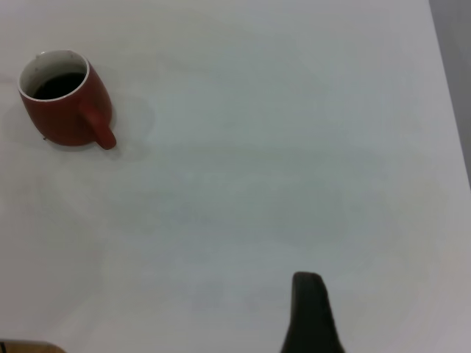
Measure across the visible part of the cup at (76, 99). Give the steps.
Real size ≈ 8.5 cm
Opposite edges: (32, 120), (104, 87)
Size in pixels = sqrt((104 - 32)^2 + (120 - 87)^2) = 79 px
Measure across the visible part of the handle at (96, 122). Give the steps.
Real size ≈ 6.0 cm
Opposite edges: (86, 103), (110, 148)
Size in pixels = sqrt((110 - 86)^2 + (148 - 103)^2) = 51 px
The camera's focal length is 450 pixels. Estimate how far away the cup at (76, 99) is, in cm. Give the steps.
Depth = focal length * real size / size in pixels = 450 * 8.5 / 79 = 48.4 cm
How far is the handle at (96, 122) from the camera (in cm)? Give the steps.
Depth = focal length * real size / size in pixels = 450 * 6.0 / 51 = 52.9 cm
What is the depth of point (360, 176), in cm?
53.7
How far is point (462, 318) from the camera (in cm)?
45.8
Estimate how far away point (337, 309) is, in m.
0.461
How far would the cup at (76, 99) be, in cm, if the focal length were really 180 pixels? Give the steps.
Depth = focal length * real size / size in pixels = 180 * 8.5 / 79 = 19.4 cm
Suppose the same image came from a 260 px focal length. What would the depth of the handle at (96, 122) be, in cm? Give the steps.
Depth = focal length * real size / size in pixels = 260 * 6.0 / 51 = 30.6 cm
